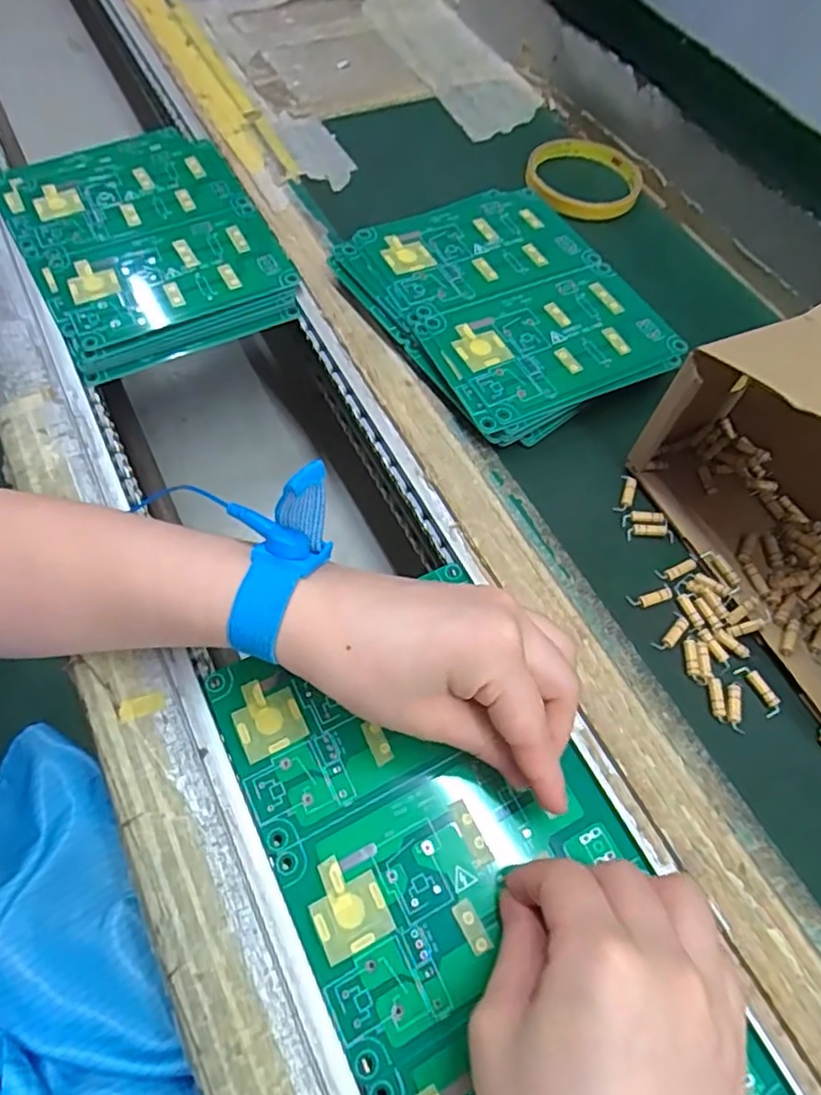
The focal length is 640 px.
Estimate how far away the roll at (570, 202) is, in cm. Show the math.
Opposite edges: (524, 179), (642, 179)
Real span ≈ 8.6 cm
Apparent span = 642 - 524 = 118 px
Distance = focal length × real span / apparent span = 640 × 8.6 / 118 = 46.6 cm
